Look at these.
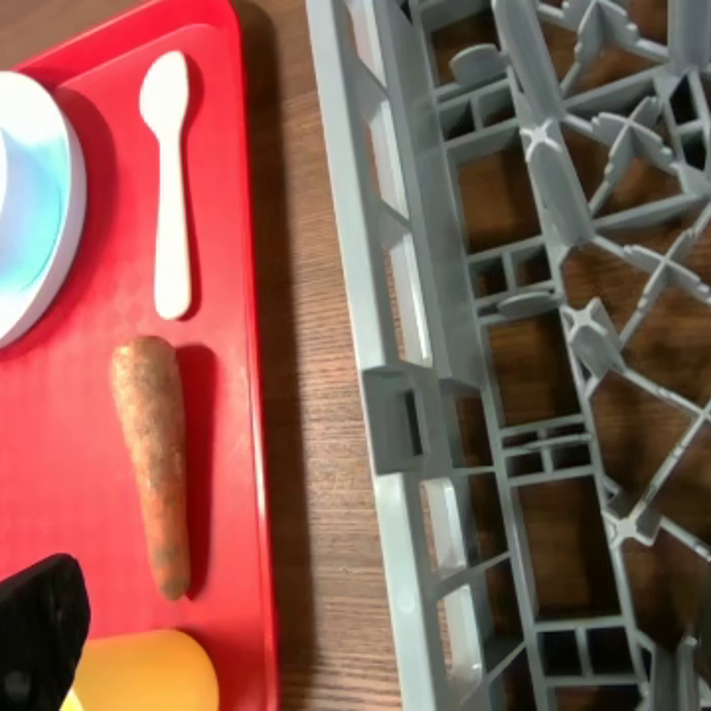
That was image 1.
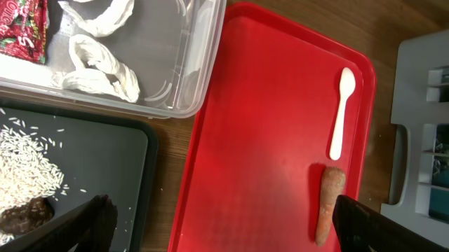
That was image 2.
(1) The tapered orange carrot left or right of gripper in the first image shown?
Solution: left
